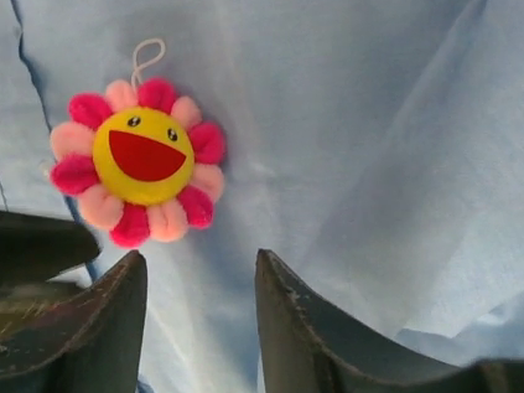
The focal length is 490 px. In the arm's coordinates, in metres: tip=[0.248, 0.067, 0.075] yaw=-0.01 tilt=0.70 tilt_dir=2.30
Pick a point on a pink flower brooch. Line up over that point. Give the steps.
Pink flower brooch: pixel (136, 153)
Where the gripper would land: (275, 191)
Gap right in the picture ≈ -0.044 m
Gap up in the picture ≈ 0.019 m
Picture right, in the arm's axes = (cos(yaw), sin(yaw)) = (cos(-0.01), sin(-0.01)) = (1.000, -0.010)
Picture up, in the arm's axes = (-sin(yaw), cos(yaw)) = (0.010, 1.000)
Move = gap right × picture right + gap up × picture up = -0.044 × (1.000, -0.010) + 0.019 × (0.010, 1.000) = (-0.044, 0.019) m
Target = tip + move = (0.248, 0.067) + (-0.044, 0.019) = (0.204, 0.086) m
Length of the move = √((-0.044)² + 0.019²) = 0.048 m
Lined up before the move (within 0.02 m)? 0.048 ≥ 0.02, so no
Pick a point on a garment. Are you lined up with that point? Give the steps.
Garment: pixel (393, 47)
Where the gripper would land: (275, 191)
Gap right in the picture ≈ 0.038 m
Gap up in the picture ≈ 0.059 m
Picture right, in the arm's axes = (cos(yaw), sin(yaw)) = (cos(-0.01), sin(-0.01)) = (1.000, -0.010)
Picture up, in the arm's axes = (-sin(yaw), cos(yaw)) = (0.010, 1.000)
Move = gap right × picture right + gap up × picture up = 0.038 × (1.000, -0.010) + 0.059 × (0.010, 1.000) = (0.039, 0.059) m
Target = tip + move = (0.248, 0.067) + (0.039, 0.059) = (0.287, 0.126) m
Length of the move = √(0.039² + 0.059²) = 0.071 m
Lined up (within 0.02 m)? 0.071 ≥ 0.02, so no
